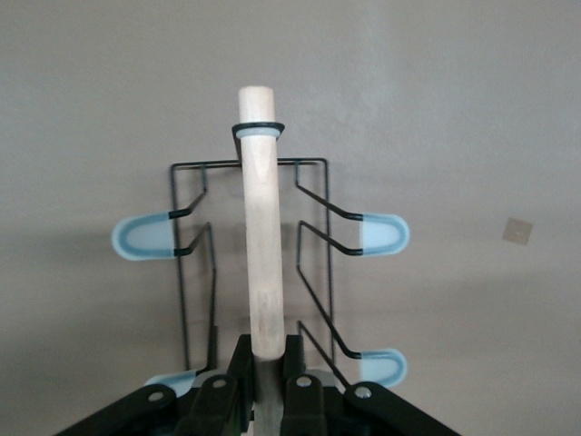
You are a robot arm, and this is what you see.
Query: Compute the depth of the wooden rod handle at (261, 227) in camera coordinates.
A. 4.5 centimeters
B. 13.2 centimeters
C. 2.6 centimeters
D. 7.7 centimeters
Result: B.
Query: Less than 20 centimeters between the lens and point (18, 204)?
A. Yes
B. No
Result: B.
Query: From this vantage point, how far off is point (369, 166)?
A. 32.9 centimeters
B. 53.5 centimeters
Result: A.
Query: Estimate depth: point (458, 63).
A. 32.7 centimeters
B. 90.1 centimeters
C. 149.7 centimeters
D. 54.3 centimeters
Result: A.
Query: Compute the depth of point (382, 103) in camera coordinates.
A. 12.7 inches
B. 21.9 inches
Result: A.
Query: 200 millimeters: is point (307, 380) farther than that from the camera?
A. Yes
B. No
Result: B.
